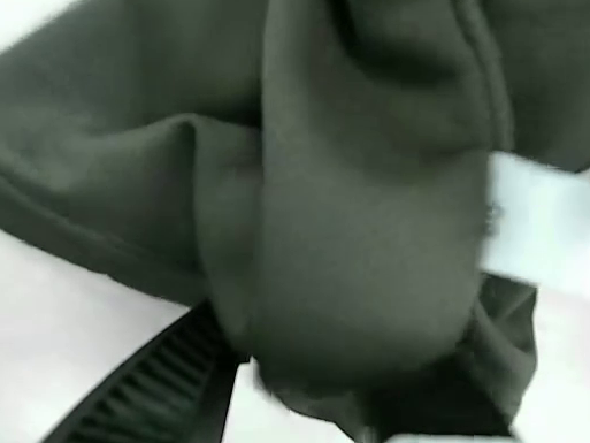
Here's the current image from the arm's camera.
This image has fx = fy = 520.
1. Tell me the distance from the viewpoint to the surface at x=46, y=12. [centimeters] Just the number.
11.0
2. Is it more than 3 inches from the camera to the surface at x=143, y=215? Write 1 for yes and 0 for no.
1
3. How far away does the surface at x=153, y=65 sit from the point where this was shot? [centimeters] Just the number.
11.1
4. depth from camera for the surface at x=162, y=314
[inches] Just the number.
5.6
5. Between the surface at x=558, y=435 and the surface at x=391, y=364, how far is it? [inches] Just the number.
3.9
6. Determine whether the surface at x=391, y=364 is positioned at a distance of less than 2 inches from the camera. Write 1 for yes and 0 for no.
0
